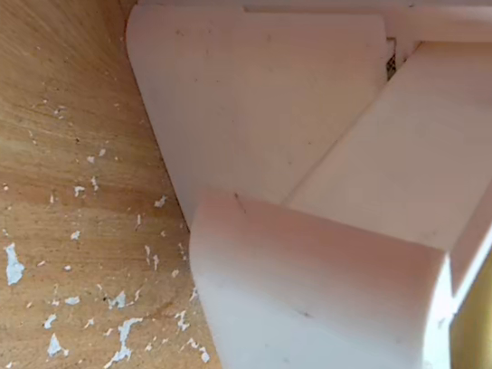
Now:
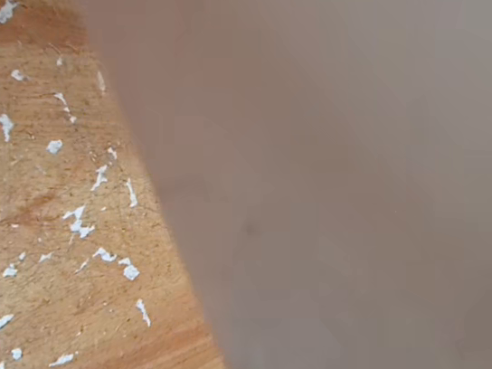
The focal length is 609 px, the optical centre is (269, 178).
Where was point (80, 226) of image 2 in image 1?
[182, 323]
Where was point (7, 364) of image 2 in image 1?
out of view
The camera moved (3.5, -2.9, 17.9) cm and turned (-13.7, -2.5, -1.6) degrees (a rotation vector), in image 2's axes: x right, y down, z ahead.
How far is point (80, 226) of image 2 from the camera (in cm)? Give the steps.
In image 1: (182, 323)
Lens distortion: small, but non-square pixels can throw off triangulation
Depth by eye ≈ 24.8 cm
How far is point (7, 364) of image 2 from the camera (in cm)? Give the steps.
In image 1: out of view, so can't triangulate
Depth by eye ≈ 23.8 cm
